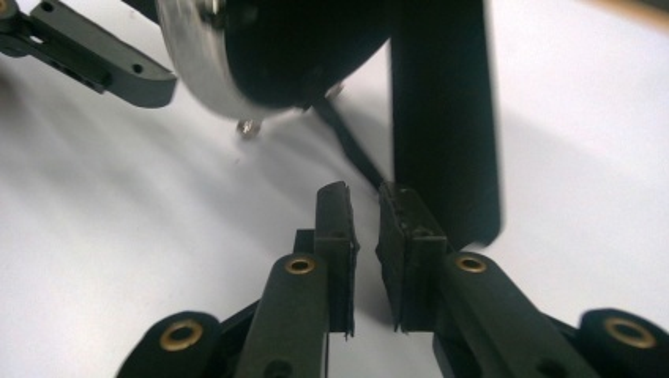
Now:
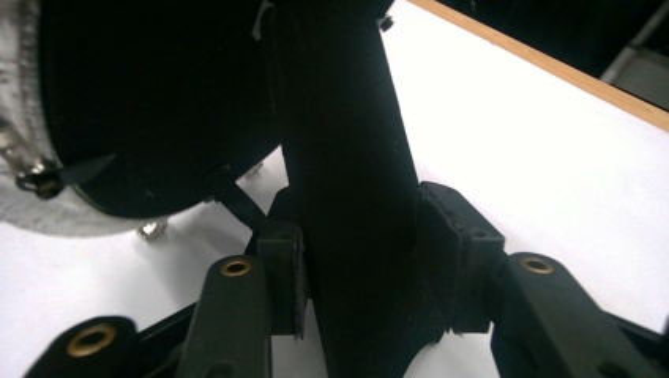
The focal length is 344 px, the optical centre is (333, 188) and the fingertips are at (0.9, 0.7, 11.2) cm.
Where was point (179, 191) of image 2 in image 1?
[281, 84]
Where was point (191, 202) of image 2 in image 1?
[287, 102]
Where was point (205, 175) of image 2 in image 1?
[303, 74]
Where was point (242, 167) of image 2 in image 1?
[330, 79]
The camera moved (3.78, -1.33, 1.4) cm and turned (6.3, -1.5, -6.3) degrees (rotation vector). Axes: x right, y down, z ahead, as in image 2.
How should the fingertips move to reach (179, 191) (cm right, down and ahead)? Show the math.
In image 1: (281, 84)
Lens distortion: small
Corrected for the turn = (281, 84) rotated by (-6.3, 1.5, 6.3) degrees = (301, 120)
Parallax in x = 301 - 179 = 122 px
Pixels from centre = 301 - 333 = -32 px
Depth = (focal length * move right - pixels from centre * move ahead) / parallax = (344 * 3.78 - (-32) * 1.4) / 122 = (1300.32 - (-44.8)) / 122 = 1345.12 / 122 = 11.0 cm
Right of the camera = (x - centre x) * depth / focal length = (179 - 333) * 11.0 / 344 = -4.9 cm
Down from the camera = (y - centre y) * depth / focal length = (191 - 188) * 11.0 / 344 = 0.1 cm
Offset = (right, down, depth) - fingertips = (-4.9, 0.1, 11.0) - (0.9, 0.7, 11.2) = (-5.8, -0.6, -0.2) cm
Would the fingertips close on that exact spot? no
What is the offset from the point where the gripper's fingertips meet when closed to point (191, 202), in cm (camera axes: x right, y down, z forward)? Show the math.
In image 1: (287, 102)
Lens distortion: small
Corrected for the turn = (287, 102) rotated by (-6.3, 1.5, 6.3) degrees = (304, 137)
Parallax in x = 304 - 191 = 113 px
Pixels from centre = 304 - 333 = -29 px
Depth = (focal length * move right - pixels from centre * move ahead) / parallax = (344 * 3.78 - (-29) * 1.4) / 113 = (1300.32 - (-40.6)) / 113 = 1340.92 / 113 = 11.9 cm
Right of the camera = (x - centre x) * depth / focal length = (191 - 333) * 11.9 / 344 = -4.9 cm
Down from the camera = (y - centre y) * depth / focal length = (202 - 188) * 11.9 / 344 = 0.5 cm
Offset = (right, down, depth) - fingertips = (-4.9, 0.5, 11.9) - (0.9, 0.7, 11.2) = (-5.8, -0.2, 0.7) cm
Would the fingertips close on that exact spot? no
